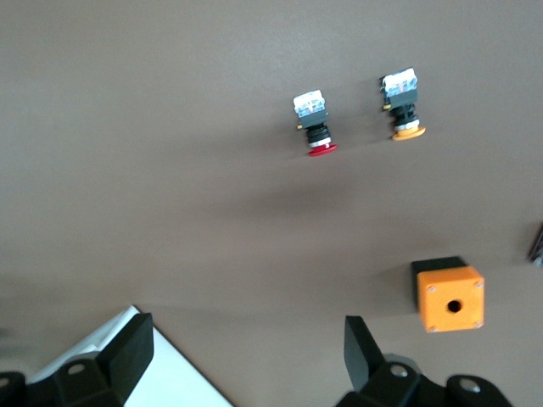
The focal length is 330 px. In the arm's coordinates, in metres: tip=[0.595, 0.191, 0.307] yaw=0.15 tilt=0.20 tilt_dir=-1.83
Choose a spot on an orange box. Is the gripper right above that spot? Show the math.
Orange box: pixel (450, 287)
Where the gripper would land: (281, 181)
Offset right in the picture ≈ 0.224 m
Offset up in the picture ≈ -0.129 m
Picture right, in the arm's axes = (cos(yaw), sin(yaw)) = (cos(0.15), sin(0.15)) = (0.989, 0.149)
Picture up, in the arm's axes = (-sin(yaw), cos(yaw)) = (-0.149, 0.989)
Move = offset right × picture right + offset up × picture up = 0.224 × (0.989, 0.149) + (-0.129) × (-0.149, 0.989) = (0.241, -0.094) m
Goal = tip + move = (0.595, 0.191) + (0.241, -0.094) = (0.836, 0.097) m
Distance to move = √(0.241² + (-0.094)²) = 0.259 m
Lined up (within 0.02 m)? 0.259 ≥ 0.02, so no
